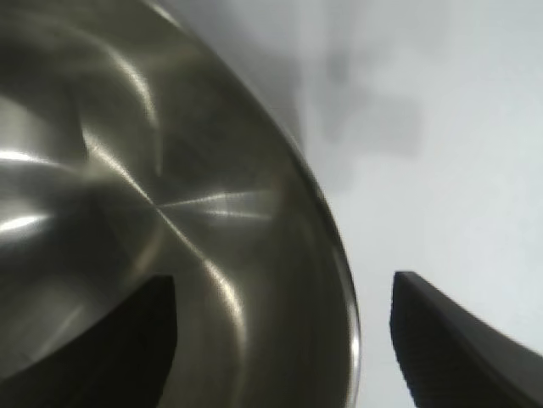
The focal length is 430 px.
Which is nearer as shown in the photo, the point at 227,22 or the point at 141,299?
the point at 141,299

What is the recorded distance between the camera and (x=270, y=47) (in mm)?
197

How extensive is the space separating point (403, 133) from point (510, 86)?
0.151 ft

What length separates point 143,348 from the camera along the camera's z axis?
0.10 metres

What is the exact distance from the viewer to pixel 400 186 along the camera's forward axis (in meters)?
0.20

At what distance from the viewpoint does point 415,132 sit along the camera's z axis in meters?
0.19

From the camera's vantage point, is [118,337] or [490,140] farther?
[490,140]

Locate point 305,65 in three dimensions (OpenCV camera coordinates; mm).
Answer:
(14, -58, 196)

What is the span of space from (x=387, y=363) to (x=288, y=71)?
15.3 centimetres

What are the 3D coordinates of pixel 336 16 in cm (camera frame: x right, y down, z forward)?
(2.7, -7.7, 18.9)

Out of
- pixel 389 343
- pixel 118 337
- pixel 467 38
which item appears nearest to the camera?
pixel 118 337

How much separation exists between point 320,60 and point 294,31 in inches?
0.66

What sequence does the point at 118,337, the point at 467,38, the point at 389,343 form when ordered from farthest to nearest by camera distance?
the point at 389,343 > the point at 467,38 > the point at 118,337

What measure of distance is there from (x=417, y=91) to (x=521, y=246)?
0.08 meters

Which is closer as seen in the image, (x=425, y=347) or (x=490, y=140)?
(x=425, y=347)

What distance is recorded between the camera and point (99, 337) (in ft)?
0.28

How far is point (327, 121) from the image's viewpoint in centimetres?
20.0

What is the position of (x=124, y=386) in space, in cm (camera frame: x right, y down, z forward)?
(-2.9, 3.8, 8.6)

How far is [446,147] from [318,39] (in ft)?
0.24

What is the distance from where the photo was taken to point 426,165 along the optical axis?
0.646ft

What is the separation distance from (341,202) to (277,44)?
0.08m

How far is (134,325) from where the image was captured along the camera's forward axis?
0.301 ft

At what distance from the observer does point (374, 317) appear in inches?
8.62
